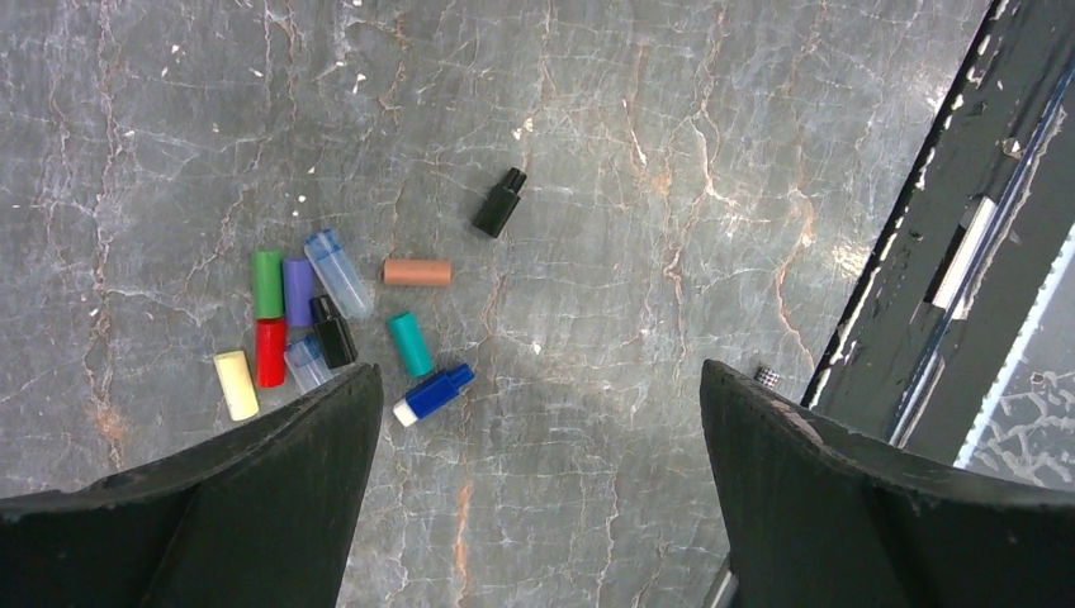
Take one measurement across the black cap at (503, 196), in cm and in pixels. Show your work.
Real size ≈ 3.3 cm
Edges: (484, 230), (520, 169)
Size in the image = sqrt((520 - 484)^2 + (230 - 169)^2) = 71 px
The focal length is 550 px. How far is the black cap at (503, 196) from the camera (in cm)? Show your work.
Distance from the camera = focal length * real size / size in the image = 550 * 3.3 / 71 = 25.6 cm
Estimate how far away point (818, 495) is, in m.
0.083
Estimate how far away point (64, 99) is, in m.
0.224
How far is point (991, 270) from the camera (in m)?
0.328
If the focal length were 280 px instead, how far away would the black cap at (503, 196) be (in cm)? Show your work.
Distance from the camera = focal length * real size / size in the image = 280 * 3.3 / 71 = 13.0 cm
